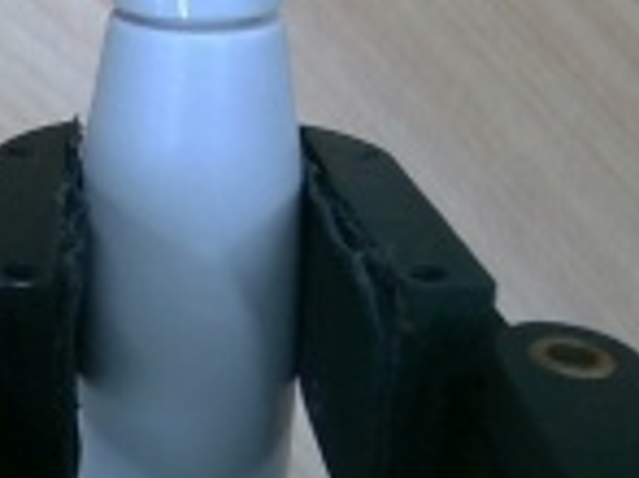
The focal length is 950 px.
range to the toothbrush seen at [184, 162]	3.4 inches.
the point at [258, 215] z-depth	3.6 inches.
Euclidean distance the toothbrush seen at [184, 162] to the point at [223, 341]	0.7 inches.
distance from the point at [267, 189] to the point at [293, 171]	0.2 inches.
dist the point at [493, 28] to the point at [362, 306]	6.7 inches.
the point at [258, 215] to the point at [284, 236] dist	0.2 inches.
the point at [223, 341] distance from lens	3.7 inches.
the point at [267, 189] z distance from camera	3.6 inches.
